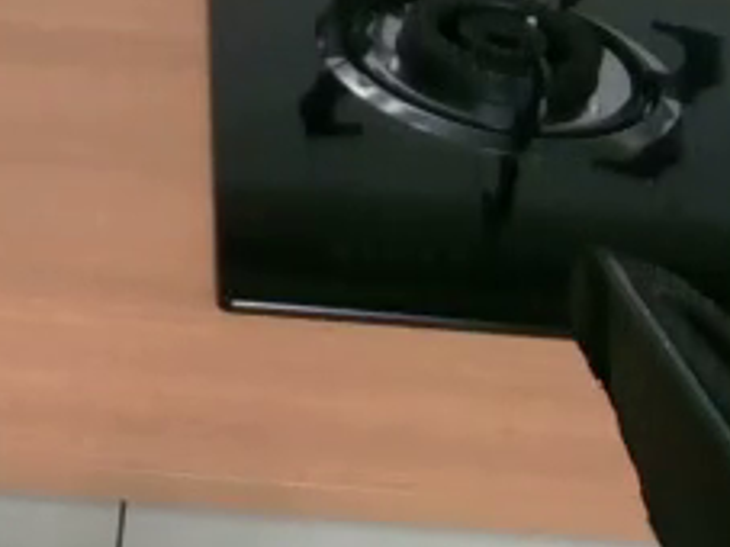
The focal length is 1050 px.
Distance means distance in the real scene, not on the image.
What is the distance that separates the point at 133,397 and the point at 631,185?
0.317 m

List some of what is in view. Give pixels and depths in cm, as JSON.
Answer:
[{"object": "black hob", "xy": [529, 111], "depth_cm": 64.3}]

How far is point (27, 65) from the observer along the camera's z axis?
23.00 inches

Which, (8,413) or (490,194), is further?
(490,194)

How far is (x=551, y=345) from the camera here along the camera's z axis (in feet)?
1.656

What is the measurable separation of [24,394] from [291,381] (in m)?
0.114

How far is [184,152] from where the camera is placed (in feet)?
1.816

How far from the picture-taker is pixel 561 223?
0.579 m

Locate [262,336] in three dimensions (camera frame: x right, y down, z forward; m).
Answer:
(-0.046, 0.027, 0.467)

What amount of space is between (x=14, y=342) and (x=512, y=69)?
36.1 centimetres

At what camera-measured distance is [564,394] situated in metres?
0.486

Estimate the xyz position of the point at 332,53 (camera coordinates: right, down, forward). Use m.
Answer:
(-0.022, -0.134, 0.653)

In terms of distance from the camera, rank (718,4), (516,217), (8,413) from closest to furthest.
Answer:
(8,413)
(516,217)
(718,4)

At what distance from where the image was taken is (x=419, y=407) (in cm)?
46.1

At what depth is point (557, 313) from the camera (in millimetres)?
519

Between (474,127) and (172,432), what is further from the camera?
(474,127)

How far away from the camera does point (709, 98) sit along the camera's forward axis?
70.4cm

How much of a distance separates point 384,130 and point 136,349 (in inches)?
8.78
